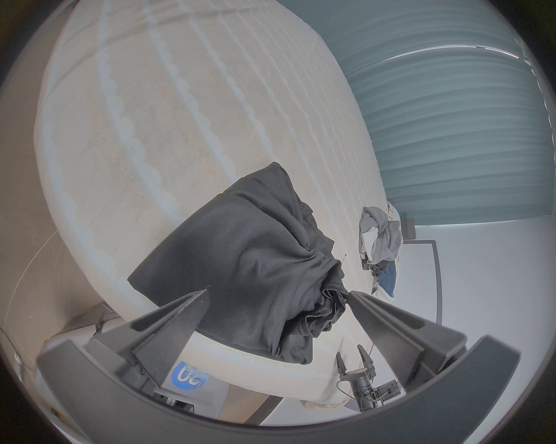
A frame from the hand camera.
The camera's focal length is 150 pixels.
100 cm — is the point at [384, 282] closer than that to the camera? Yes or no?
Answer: Yes
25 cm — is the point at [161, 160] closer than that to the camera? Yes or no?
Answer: Yes
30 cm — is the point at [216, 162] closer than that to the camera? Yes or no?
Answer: Yes
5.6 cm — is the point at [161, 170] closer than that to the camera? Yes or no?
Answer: No
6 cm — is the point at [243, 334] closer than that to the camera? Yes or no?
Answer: No
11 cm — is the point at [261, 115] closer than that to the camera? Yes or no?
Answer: No
